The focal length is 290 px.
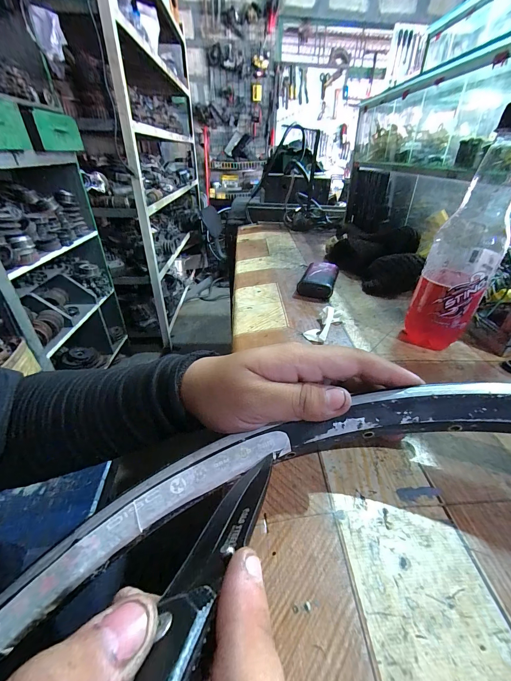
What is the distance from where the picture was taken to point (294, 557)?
0.14 meters

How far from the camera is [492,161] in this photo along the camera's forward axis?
0.737 feet

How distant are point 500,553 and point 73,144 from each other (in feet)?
5.04

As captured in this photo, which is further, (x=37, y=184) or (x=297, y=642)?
(x=37, y=184)

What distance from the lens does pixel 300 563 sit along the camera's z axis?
13.9 centimetres

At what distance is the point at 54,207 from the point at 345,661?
4.751ft

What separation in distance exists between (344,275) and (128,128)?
128.0cm

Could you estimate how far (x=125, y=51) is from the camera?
54.87 inches

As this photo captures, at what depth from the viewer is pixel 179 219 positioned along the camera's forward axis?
244.6cm

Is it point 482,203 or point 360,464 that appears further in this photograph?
point 482,203

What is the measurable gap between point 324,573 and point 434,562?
0.05 meters

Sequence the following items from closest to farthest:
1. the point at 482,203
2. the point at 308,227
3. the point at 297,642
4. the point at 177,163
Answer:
1. the point at 297,642
2. the point at 482,203
3. the point at 308,227
4. the point at 177,163

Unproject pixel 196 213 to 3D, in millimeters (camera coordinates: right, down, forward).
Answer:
(-486, -1066, 2456)

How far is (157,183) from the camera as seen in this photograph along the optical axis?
1742mm

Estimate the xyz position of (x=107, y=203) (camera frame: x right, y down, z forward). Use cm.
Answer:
(-65.3, -61.1, 131.1)

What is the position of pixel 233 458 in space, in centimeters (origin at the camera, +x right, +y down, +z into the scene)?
(-1.2, 6.7, 16.6)

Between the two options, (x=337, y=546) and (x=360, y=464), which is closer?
(x=337, y=546)

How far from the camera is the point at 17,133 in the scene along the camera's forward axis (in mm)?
842

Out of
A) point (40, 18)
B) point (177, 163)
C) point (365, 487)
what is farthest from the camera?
point (177, 163)

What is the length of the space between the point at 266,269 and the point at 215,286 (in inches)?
83.98

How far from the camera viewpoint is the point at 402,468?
17.8 cm

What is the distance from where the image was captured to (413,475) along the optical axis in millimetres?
174

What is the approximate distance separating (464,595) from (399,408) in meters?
0.08
